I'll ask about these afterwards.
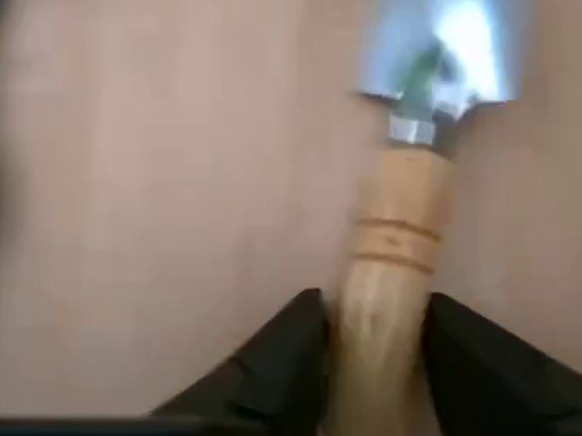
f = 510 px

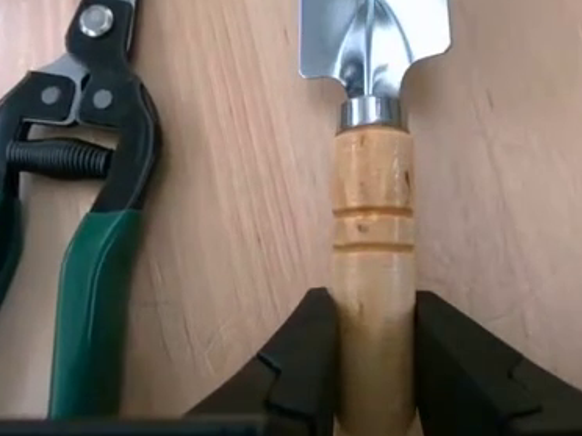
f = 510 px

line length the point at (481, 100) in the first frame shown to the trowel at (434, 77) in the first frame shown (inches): 0.4
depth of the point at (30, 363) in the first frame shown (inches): 4.2
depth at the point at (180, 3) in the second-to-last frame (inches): 4.8
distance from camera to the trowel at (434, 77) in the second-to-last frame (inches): 4.2
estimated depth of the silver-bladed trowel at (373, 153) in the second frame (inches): 3.8
